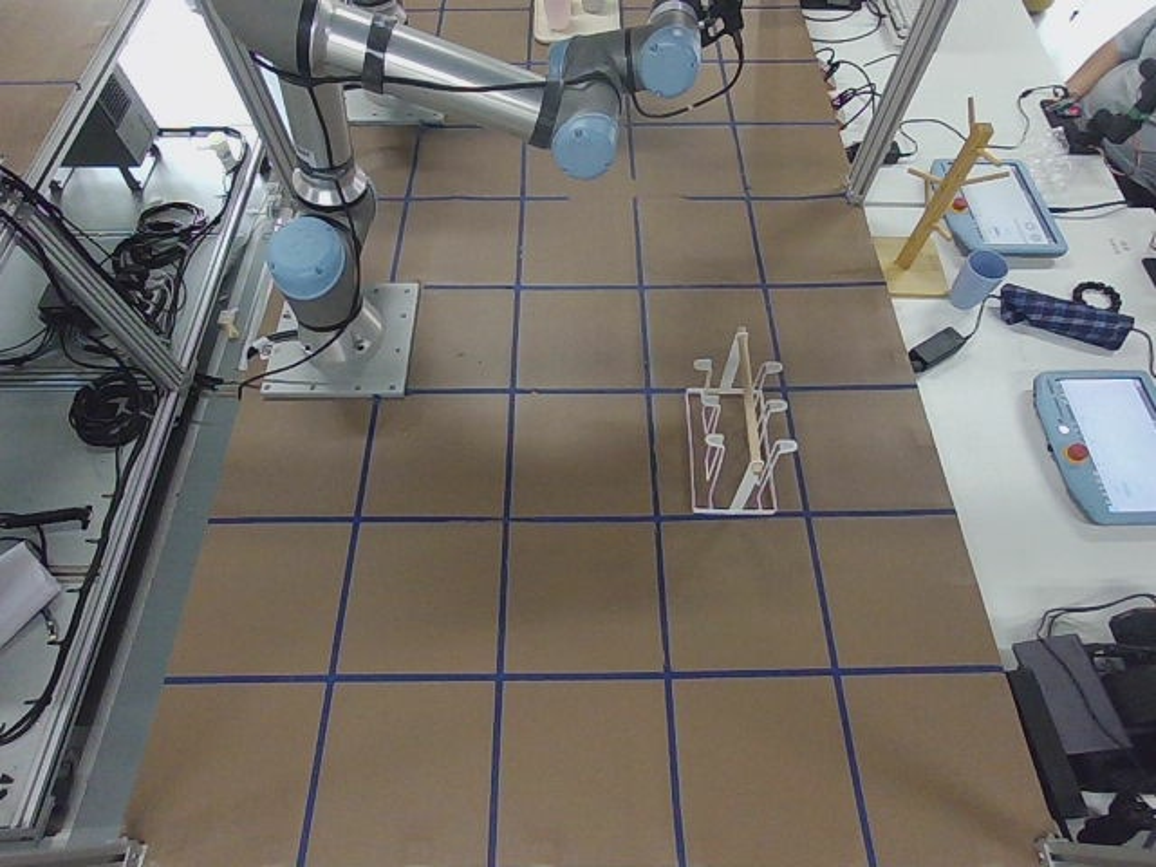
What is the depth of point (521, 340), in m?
1.232
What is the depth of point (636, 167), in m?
1.458
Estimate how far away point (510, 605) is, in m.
0.993
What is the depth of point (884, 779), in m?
0.877
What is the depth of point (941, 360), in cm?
129.1
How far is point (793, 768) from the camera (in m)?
0.885
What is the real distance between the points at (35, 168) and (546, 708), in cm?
156.3
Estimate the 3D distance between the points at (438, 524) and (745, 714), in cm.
53.0
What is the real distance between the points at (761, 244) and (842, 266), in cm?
16.3
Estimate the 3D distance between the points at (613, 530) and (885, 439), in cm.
49.0
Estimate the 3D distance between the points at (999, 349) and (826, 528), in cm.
59.4
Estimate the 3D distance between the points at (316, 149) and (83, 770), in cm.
161.5
